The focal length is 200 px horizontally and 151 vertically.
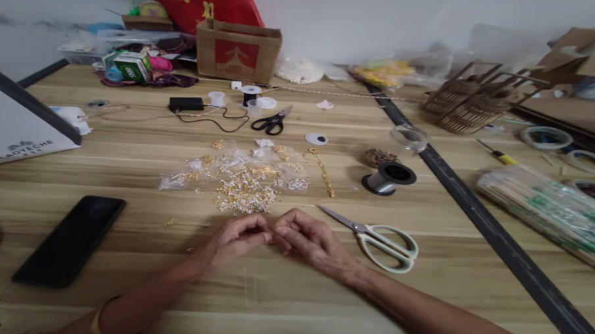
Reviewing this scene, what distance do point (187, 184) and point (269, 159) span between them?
188mm

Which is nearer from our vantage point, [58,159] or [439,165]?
[58,159]

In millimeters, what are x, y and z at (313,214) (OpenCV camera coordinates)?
(24, 115, 393)

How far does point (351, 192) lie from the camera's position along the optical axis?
1.492 feet

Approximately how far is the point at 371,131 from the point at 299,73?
419 mm

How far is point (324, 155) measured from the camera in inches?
20.32

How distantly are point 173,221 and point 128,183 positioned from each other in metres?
0.140

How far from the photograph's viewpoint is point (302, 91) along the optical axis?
2.359ft

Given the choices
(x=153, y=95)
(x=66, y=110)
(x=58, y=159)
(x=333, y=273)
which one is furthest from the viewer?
(x=153, y=95)

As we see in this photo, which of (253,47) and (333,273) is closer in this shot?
(333,273)

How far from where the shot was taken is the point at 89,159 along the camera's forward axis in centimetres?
35.0

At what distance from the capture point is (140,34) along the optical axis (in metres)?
0.608

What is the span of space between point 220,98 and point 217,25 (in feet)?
1.200

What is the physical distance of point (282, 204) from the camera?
0.392 metres

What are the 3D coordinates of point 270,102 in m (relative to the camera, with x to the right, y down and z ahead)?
(-0.086, -0.265, 0.622)

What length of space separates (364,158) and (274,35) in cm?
61.3

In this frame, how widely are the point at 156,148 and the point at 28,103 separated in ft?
0.782

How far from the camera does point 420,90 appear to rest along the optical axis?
0.891 meters

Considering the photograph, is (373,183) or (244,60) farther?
(244,60)

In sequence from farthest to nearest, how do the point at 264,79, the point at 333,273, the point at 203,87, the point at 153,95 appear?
the point at 264,79 → the point at 203,87 → the point at 153,95 → the point at 333,273

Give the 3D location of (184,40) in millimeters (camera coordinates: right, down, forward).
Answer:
(-399, -604, 641)

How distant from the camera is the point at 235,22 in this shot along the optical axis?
2.025 feet

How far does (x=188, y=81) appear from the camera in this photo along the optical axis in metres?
0.610
